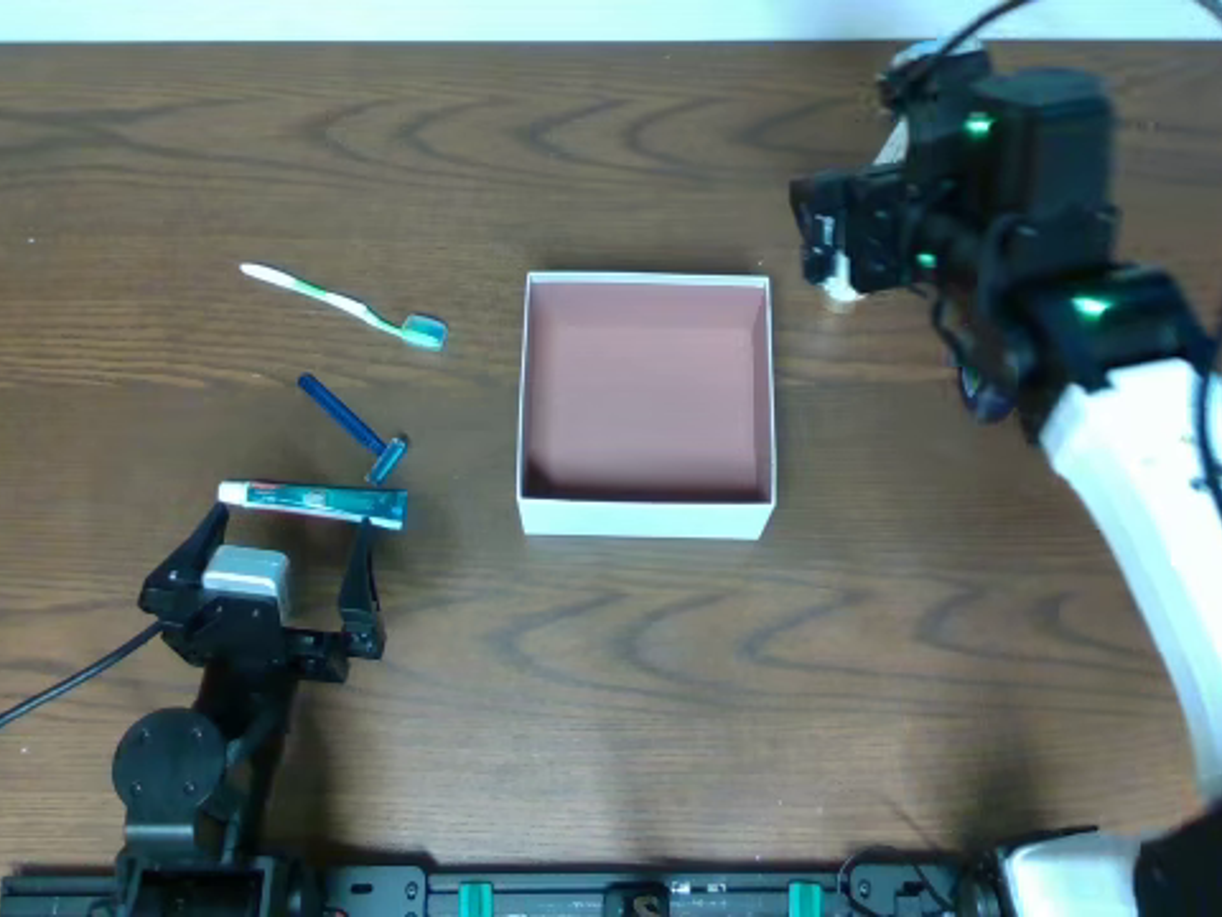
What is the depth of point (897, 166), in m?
0.668
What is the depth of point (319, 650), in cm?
68.7
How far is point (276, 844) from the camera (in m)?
0.711
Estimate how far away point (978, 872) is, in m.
0.733
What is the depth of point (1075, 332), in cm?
51.0
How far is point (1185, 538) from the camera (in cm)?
46.0
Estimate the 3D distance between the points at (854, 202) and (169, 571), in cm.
45.9
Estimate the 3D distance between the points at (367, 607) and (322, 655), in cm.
3.9
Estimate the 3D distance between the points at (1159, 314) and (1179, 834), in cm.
21.9
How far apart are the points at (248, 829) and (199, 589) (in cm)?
16.6
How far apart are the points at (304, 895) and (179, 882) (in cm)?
9.6
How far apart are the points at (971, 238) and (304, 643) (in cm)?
43.7
